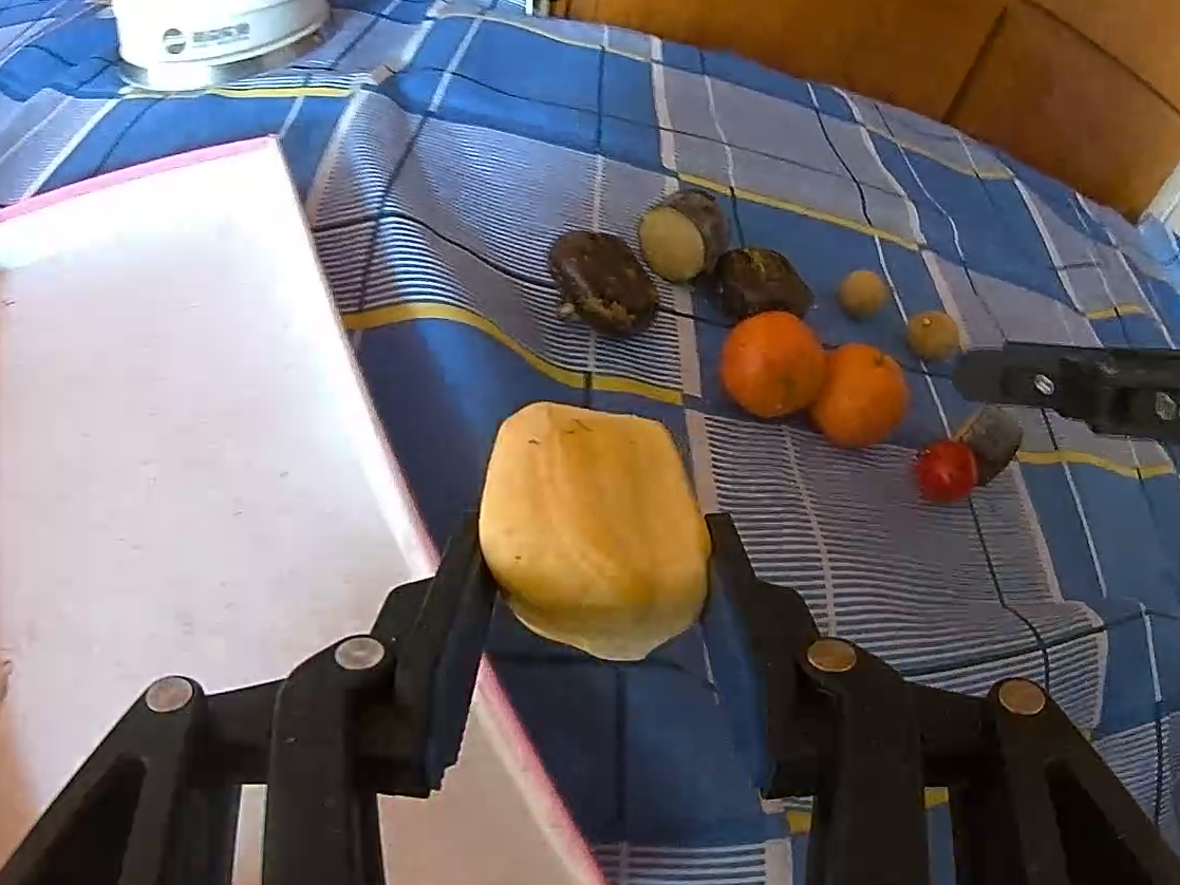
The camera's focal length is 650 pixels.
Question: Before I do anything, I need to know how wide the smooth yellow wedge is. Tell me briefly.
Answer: My estimate is 0.039 metres.

